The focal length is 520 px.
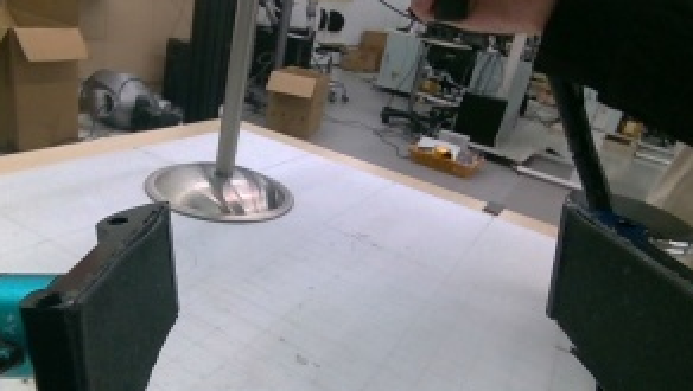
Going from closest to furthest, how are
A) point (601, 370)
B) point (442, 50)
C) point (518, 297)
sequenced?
point (601, 370)
point (518, 297)
point (442, 50)

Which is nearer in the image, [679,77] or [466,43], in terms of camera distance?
[679,77]

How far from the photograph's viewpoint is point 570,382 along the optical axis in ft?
1.123

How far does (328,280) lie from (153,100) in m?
2.167

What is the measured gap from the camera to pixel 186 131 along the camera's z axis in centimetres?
70.5

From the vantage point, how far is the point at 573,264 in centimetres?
9.7

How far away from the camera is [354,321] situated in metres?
0.354

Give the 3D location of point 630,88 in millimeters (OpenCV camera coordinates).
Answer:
(184, -69, 347)

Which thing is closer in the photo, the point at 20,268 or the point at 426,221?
the point at 20,268

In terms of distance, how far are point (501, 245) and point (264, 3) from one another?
128.41 inches

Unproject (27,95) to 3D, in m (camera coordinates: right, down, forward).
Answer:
(-1.166, -0.364, 1.797)

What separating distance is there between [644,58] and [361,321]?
0.812 ft

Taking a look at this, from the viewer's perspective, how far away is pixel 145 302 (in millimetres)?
81

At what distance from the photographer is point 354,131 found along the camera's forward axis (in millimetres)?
3396

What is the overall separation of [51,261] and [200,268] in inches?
4.00

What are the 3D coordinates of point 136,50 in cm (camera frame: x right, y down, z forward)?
(-114.3, -78.6, 272.8)

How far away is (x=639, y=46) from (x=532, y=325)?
0.683ft

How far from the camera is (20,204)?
0.400 metres

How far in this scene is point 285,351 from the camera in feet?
1.006

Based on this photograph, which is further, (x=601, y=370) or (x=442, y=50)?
(x=442, y=50)

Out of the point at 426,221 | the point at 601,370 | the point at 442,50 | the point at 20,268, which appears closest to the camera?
the point at 601,370

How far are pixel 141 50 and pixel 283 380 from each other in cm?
285.7

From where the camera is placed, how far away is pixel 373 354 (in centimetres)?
32.4
